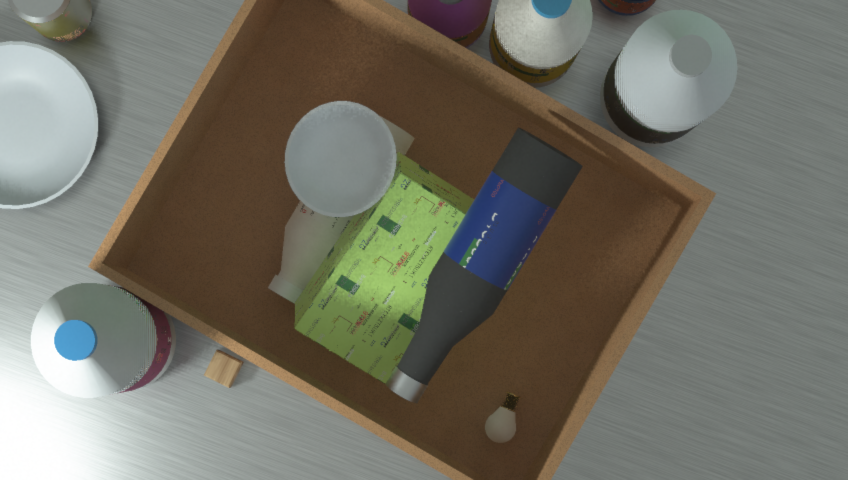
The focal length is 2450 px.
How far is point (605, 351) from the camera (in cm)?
200.8
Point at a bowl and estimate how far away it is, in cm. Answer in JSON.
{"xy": [340, 159], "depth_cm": 200.7}
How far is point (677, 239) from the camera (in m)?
1.941
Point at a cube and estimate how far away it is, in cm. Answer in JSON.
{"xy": [223, 368], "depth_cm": 207.7}
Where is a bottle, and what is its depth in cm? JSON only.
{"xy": [668, 78], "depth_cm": 183.3}
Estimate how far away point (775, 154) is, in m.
2.110
